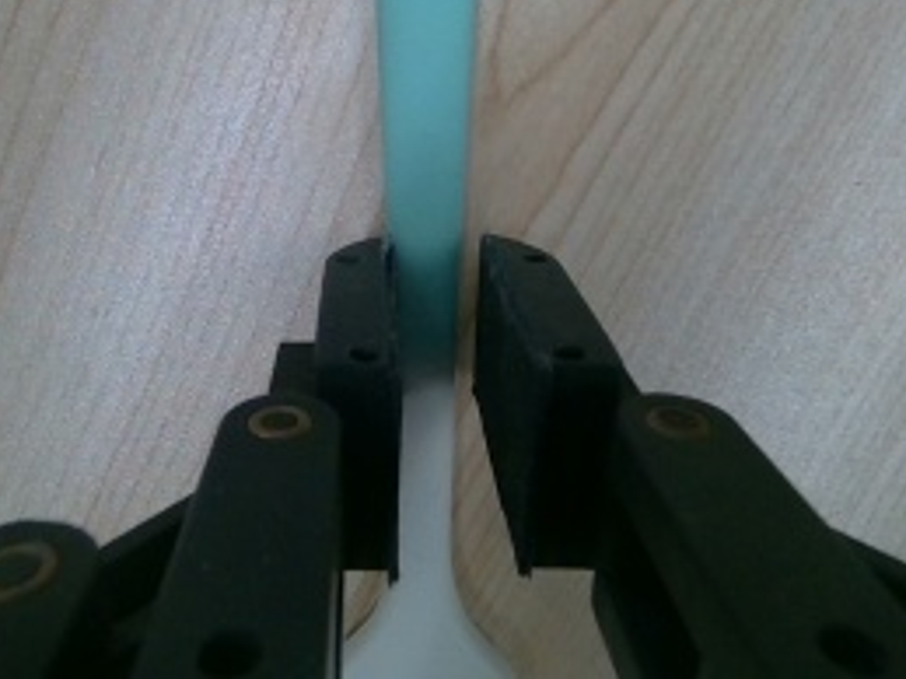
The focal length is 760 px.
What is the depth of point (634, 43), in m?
0.103
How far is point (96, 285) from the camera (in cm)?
11.4
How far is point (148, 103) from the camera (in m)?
0.108
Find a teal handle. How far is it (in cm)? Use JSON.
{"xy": [435, 78], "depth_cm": 8.6}
